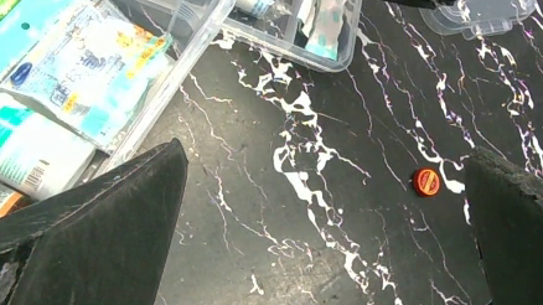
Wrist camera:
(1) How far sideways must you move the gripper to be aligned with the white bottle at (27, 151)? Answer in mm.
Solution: 171 mm to the left.
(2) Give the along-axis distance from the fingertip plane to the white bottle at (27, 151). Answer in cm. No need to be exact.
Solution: 7 cm.
